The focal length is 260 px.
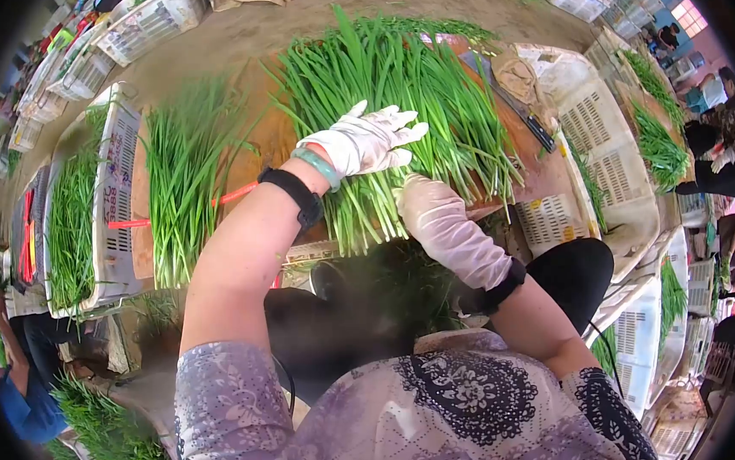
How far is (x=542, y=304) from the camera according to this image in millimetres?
228

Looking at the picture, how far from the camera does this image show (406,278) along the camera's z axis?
696 millimetres

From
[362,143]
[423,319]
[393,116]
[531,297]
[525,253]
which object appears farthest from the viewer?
[525,253]

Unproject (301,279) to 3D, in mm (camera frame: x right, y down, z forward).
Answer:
(-187, 138, 720)

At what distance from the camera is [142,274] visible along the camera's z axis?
0.35 meters

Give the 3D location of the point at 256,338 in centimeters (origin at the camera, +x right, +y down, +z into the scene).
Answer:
(-9.5, 9.2, 19.6)

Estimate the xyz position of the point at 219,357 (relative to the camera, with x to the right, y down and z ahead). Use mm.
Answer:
(-112, 95, 158)

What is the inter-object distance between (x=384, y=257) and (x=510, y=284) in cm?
47.6

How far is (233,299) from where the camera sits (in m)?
0.19

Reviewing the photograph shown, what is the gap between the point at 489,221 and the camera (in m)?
0.77

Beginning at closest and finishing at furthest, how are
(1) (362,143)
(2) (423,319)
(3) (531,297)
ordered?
(3) (531,297)
(1) (362,143)
(2) (423,319)

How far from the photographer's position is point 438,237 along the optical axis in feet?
0.90

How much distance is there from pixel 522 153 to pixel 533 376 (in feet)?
1.29

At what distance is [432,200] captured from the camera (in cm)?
29.4

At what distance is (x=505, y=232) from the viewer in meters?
0.78

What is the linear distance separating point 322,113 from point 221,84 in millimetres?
236

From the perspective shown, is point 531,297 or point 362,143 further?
point 362,143

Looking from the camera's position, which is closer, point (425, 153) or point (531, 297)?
point (531, 297)

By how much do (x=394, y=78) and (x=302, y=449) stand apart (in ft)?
1.61

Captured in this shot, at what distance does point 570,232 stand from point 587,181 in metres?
0.42

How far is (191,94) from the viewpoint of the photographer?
15.18 inches

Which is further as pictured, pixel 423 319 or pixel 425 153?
pixel 423 319

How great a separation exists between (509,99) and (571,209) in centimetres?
32.1
